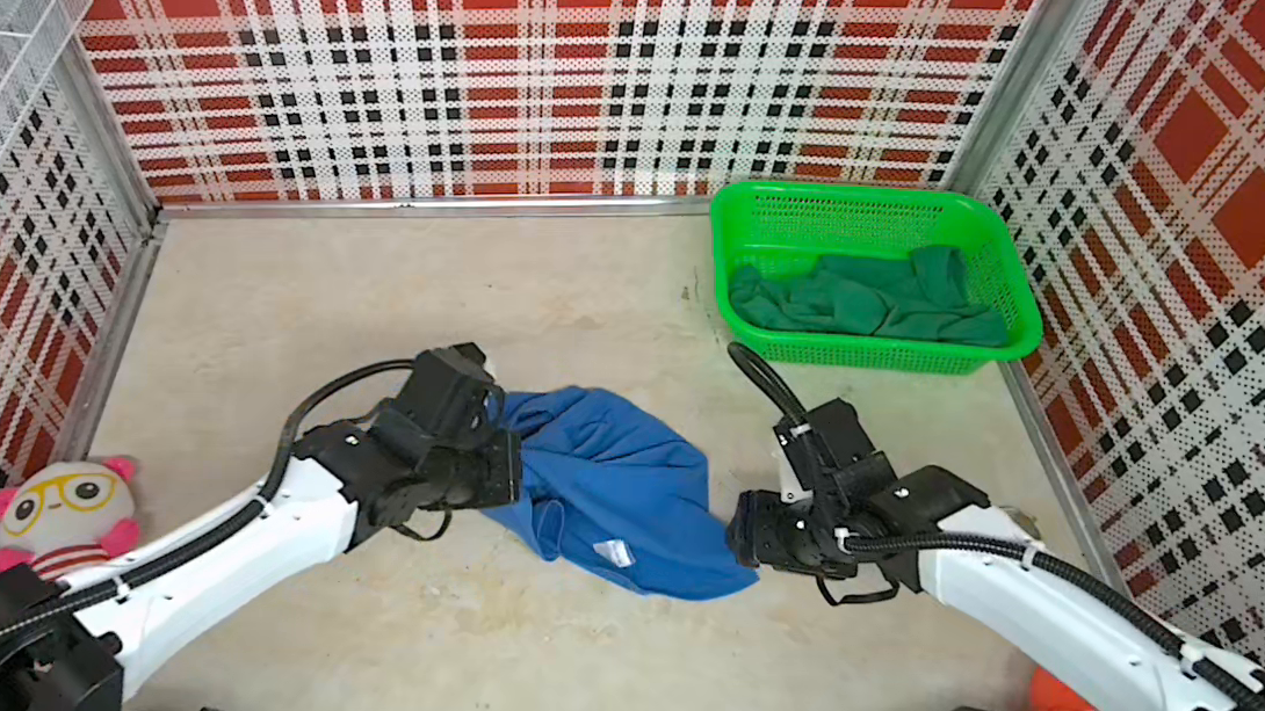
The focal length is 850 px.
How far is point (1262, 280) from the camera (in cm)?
75.8
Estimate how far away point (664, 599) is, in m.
0.866
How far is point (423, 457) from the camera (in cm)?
63.6
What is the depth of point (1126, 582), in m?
0.933
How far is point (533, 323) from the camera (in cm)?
111.5
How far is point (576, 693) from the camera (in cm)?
82.1
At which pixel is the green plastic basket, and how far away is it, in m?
(873, 280), 1.147 m
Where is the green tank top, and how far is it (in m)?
(922, 296), 1.109 m
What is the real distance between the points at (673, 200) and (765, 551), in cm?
65.1
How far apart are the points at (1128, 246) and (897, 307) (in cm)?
23.9
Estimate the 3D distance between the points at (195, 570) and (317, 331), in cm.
63.0
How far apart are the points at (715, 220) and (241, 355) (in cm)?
63.6
